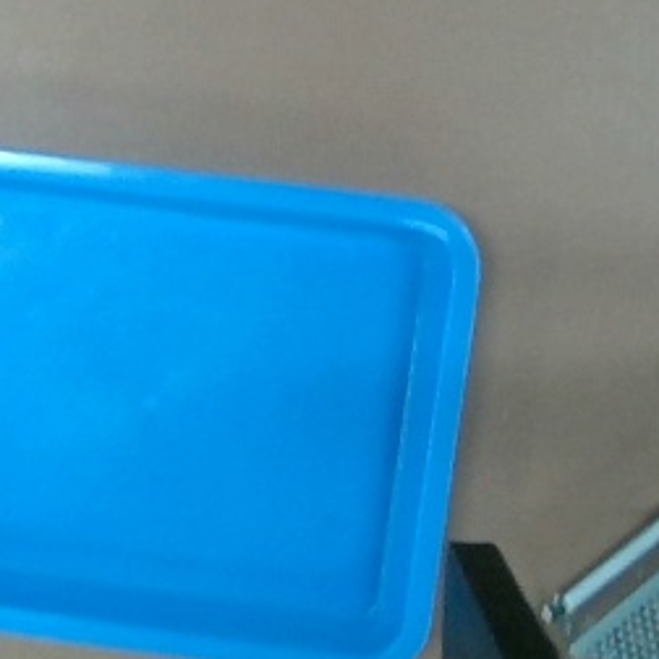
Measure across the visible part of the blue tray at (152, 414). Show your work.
Real size ≈ 26.0 cm
Opposite edges: (119, 648), (179, 173)
Size in pixels = sqrt((179 - 119)^2 + (648 - 173)^2) = 479 px
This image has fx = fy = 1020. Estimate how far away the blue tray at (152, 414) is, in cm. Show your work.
Distance from the camera = focal length * real size / size in pixels = 1020 * 26.0 / 479 = 55.4 cm
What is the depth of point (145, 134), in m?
0.56
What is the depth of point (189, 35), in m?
0.56
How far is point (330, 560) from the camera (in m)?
0.57
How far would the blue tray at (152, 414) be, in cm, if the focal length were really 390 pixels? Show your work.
Distance from the camera = focal length * real size / size in pixels = 390 * 26.0 / 479 = 21.2 cm
